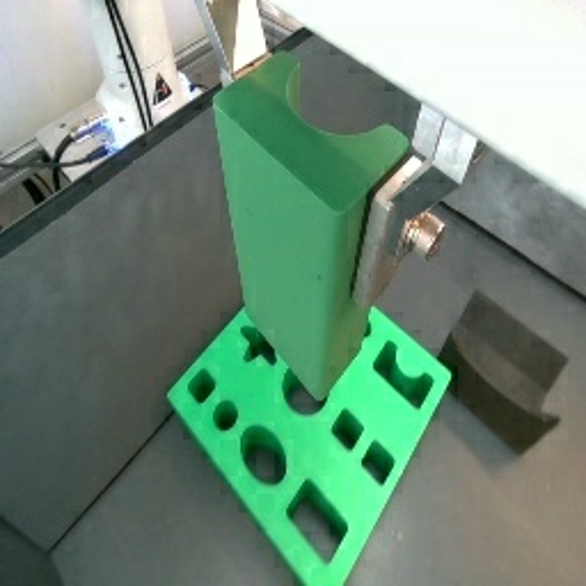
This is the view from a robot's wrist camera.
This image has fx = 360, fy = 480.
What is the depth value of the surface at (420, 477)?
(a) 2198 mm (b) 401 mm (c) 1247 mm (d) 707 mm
(b) 401 mm
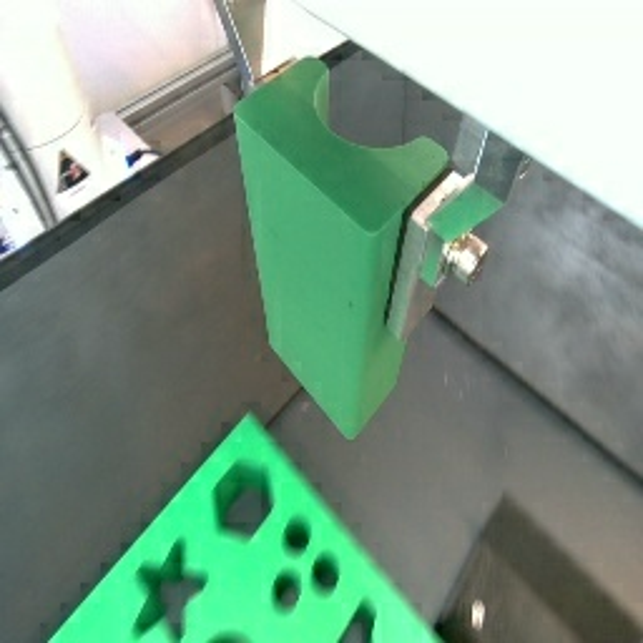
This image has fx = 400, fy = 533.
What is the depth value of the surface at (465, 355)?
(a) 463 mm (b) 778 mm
(a) 463 mm
